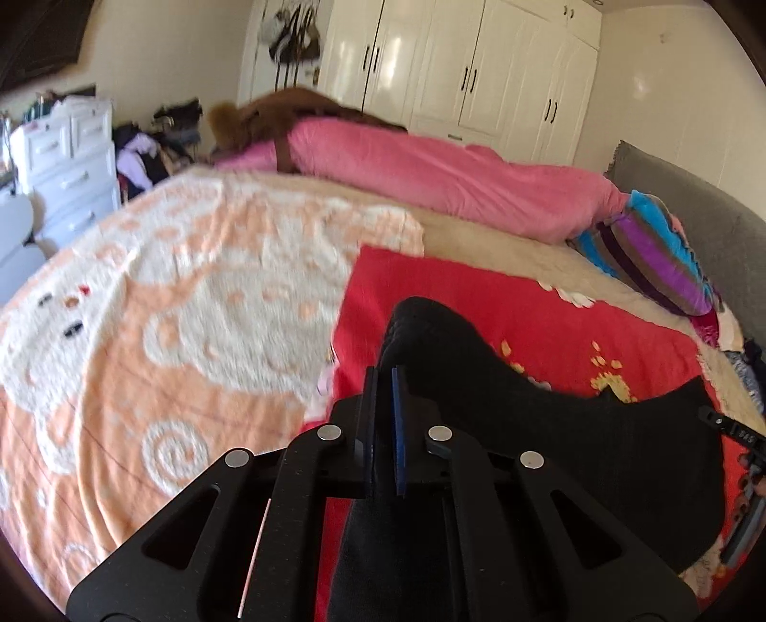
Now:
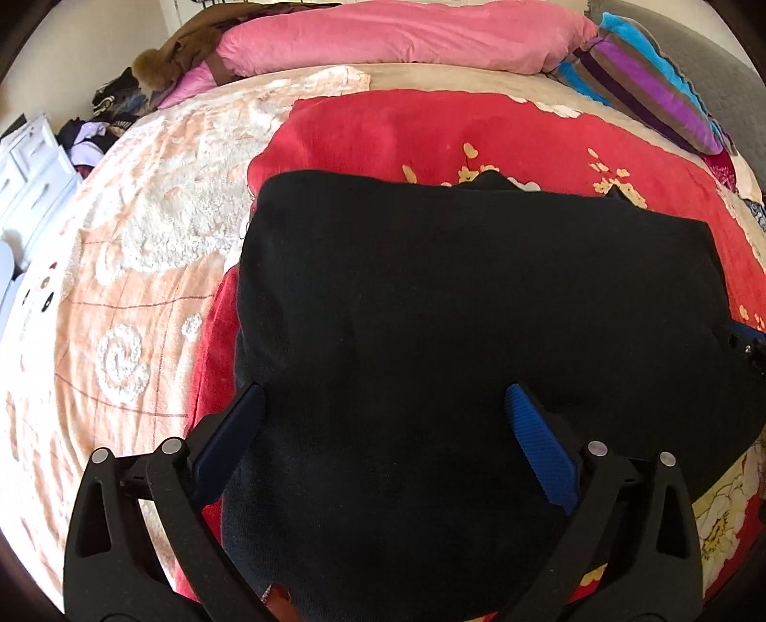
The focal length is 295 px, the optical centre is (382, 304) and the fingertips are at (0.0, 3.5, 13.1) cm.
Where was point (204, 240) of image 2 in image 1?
[280, 377]
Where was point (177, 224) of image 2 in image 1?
[248, 343]
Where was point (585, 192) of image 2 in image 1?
[584, 392]
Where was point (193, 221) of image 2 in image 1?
[266, 349]
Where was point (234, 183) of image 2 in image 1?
[306, 323]
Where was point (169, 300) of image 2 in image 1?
[242, 424]
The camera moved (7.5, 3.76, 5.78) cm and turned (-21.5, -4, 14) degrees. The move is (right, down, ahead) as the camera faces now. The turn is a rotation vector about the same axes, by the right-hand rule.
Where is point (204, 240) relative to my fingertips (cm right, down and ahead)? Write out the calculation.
In image 1: (280, 377)
Lens distortion: too large to triangulate
Depth ≈ 20.0 cm
Right of the camera ≈ -14.1 cm
Down from the camera ≈ -5.1 cm
Offset = (right, down, depth) - fingertips = (-14.1, -5.1, 20.0) - (0.0, 3.5, 13.1) = (-14.1, -8.6, 6.9) cm
If I closed now, would that point be between the fingertips? no
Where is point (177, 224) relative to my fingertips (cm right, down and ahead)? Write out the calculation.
In image 1: (248, 343)
Lens distortion: too large to triangulate
Depth ≈ 21.4 cm
Right of the camera ≈ -18.6 cm
Down from the camera ≈ -7.3 cm
Offset = (right, down, depth) - fingertips = (-18.6, -7.3, 21.4) - (0.0, 3.5, 13.1) = (-18.6, -10.8, 8.3) cm
If I closed now, would that point be between the fingertips? no
